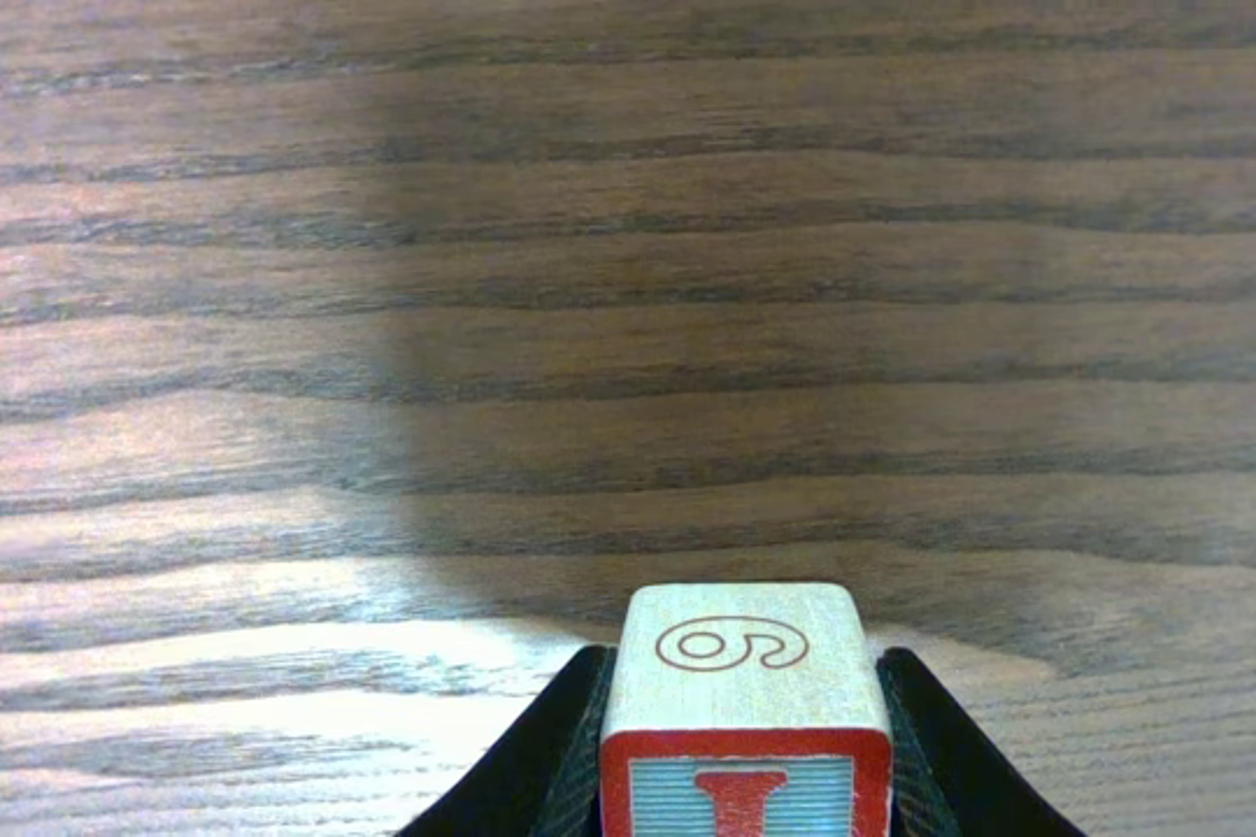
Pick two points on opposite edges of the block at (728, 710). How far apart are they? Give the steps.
Physical span ~ 2.9 cm
Opposite edges: (608, 710), (885, 710)
Apparent span = 885 - 608 = 277 px
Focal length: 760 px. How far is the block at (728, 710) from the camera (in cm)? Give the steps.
Distance from the camera = focal length * physical span / apparent span = 760 * 2.9 / 277 = 8.0 cm
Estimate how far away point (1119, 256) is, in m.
0.095
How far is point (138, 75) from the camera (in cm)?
8.4
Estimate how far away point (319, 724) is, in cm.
10.7
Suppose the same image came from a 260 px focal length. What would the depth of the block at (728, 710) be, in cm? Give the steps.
Distance from the camera = focal length * physical span / apparent span = 260 * 2.9 / 277 = 2.7 cm
